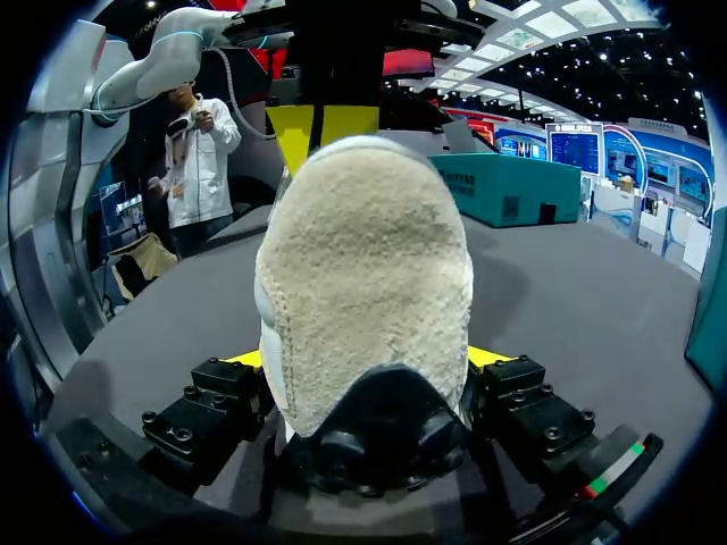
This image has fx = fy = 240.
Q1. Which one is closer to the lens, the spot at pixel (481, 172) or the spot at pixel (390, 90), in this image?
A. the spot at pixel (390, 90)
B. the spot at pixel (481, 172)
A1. B

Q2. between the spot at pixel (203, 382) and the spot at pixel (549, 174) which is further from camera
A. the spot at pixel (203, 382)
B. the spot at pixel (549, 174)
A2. B

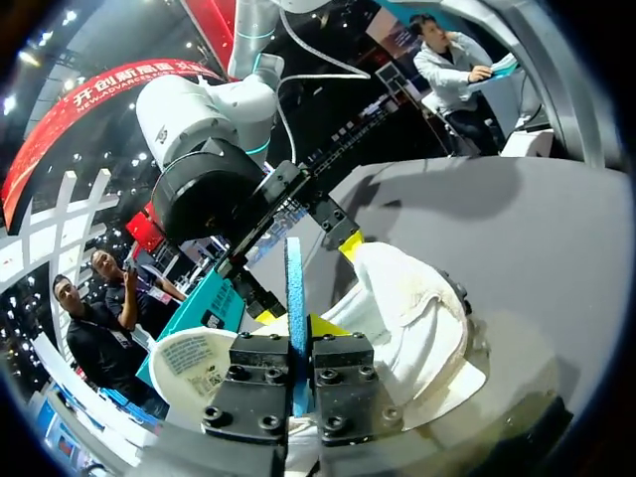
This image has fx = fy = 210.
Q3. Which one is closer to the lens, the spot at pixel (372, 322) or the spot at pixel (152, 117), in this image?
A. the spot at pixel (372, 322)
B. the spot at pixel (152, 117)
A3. A

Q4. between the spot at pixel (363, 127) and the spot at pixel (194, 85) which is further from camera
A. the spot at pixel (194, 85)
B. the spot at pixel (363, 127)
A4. B

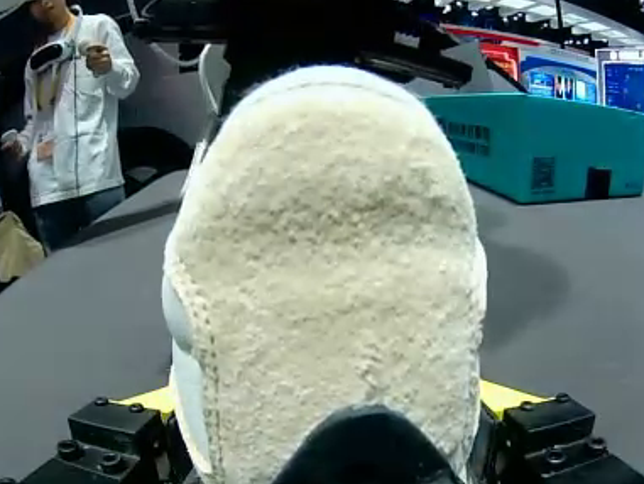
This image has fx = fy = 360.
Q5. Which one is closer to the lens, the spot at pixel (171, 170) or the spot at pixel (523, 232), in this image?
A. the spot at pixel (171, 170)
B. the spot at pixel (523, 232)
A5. B

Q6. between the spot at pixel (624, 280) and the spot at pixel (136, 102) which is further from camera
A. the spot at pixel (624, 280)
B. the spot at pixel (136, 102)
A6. B

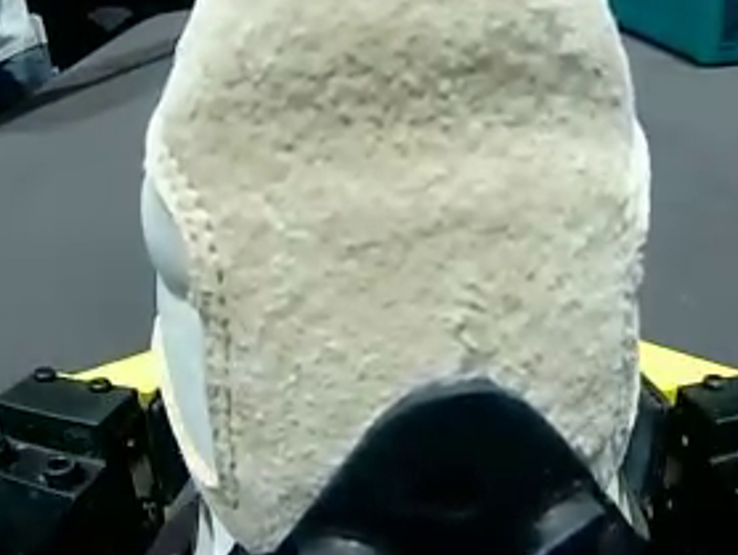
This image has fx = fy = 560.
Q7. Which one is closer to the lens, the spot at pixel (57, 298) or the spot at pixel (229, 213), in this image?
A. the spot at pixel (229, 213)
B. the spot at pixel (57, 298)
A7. A

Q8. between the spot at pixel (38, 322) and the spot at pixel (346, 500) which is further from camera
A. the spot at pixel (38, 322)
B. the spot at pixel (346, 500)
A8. A

